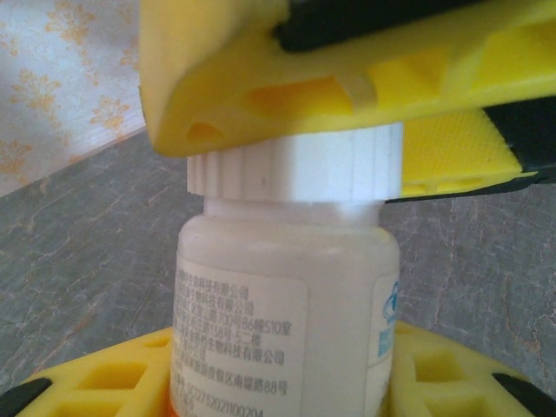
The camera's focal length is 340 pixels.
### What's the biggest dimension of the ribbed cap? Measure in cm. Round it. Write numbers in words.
four centimetres

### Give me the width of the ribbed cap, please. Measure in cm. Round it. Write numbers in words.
one centimetre

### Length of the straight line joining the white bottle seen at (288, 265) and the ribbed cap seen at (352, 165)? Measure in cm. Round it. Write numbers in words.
two centimetres

